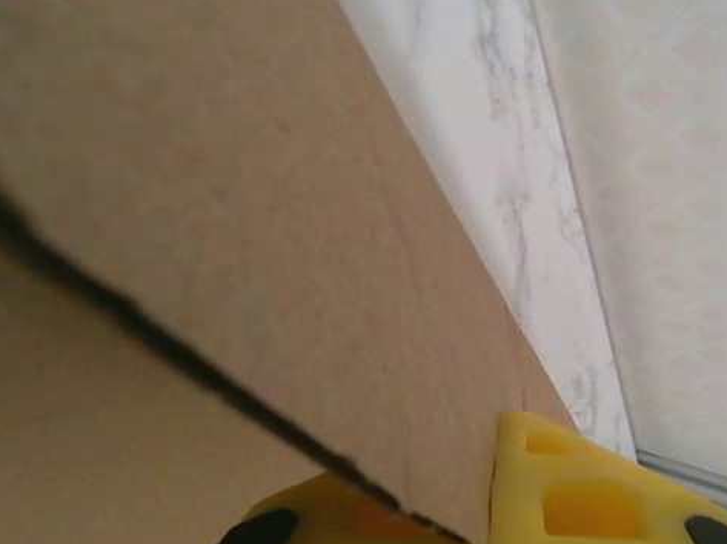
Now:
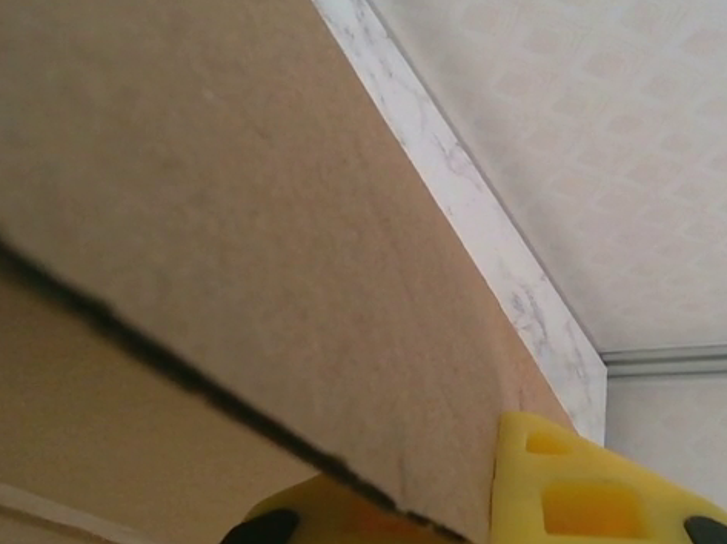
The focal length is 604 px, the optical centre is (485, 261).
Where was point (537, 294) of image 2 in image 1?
[599, 380]
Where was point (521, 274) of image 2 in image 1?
[592, 357]
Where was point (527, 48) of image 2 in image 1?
[686, 139]
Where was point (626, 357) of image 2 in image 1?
[660, 463]
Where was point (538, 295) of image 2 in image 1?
[601, 382]
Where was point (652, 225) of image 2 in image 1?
out of view
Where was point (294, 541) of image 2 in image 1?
on the gripper
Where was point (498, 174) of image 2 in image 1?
[603, 248]
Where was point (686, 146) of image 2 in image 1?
out of view
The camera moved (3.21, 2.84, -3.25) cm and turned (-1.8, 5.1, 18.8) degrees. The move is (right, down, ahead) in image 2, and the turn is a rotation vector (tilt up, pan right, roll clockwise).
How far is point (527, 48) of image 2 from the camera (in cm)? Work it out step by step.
In image 1: (686, 139)
Lens distortion: small
Corrected for the turn = (686, 139) rotated by (1.8, -5.1, -18.8) degrees = (578, 73)
Parallax in x = 578 - 527 = 51 px
Pixels from centre = 578 - 485 = 93 px
Depth = (focal length × move right - pixels from centre × move ahead) / parallax = (604 × 3.21 - 93 × (-3.25)) / 51 = (1938.84 - (-302.25)) / 51 = 2241.09 / 51 = 43.9 cm
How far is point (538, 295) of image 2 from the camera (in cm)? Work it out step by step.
In image 1: (601, 382)
Lens distortion: small
Corrected for the turn = (601, 382) rotated by (1.8, -5.1, -18.8) degrees = (575, 327)
Parallax in x = 575 - 538 = 37 px
Pixels from centre = 575 - 485 = 90 px
Depth = (focal length × move right - pixels from centre × move ahead) / parallax = (604 × 3.21 - 90 × (-3.25)) / 37 = (1938.84 - (-292.5)) / 37 = 2231.34 / 37 = 60.3 cm
